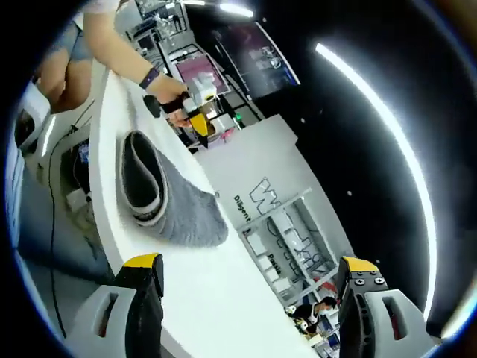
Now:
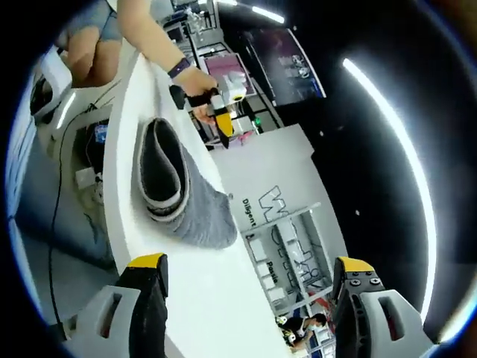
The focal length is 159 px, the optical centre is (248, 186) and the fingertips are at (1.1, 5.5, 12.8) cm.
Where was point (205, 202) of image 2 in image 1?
[189, 203]
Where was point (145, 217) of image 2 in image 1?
[133, 224]
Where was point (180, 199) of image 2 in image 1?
[160, 203]
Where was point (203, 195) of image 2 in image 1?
[187, 196]
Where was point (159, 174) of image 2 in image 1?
[140, 183]
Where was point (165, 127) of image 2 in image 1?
[141, 138]
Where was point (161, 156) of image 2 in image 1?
[140, 166]
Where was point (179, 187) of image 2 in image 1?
[158, 192]
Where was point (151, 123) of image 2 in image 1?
[128, 137]
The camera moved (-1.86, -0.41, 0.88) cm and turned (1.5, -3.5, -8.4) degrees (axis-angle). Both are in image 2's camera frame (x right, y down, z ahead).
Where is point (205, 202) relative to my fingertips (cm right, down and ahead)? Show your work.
In image 1: (189, 203)
Lens distortion: small
Corrected for the turn = (189, 203) rotated by (-1.5, 3.5, 8.4) degrees = (198, 199)
Parallax in x = 198 − 205 = -7 px, too small to triangulate
Depth ≈ 28.5 cm
Right of the camera ≈ -7.9 cm
Down from the camera ≈ 2.9 cm
Offset = (right, down, depth) − fingertips = (-7.9, 2.9, 28.5) − (1.1, 5.5, 12.8) = (-9.0, -2.6, 15.7) cm
Between the fingers? no
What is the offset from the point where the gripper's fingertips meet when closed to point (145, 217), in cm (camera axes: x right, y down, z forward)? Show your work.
In image 1: (133, 224)
Lens distortion: too large to triangulate
Depth ≈ 13.5 cm
Right of the camera ≈ -10.5 cm
Down from the camera ≈ 3.1 cm
Offset = (right, down, depth) − fingertips = (-10.5, 3.1, 13.5) − (1.1, 5.5, 12.8) = (-11.6, -2.4, 0.7) cm
Between the fingers? no
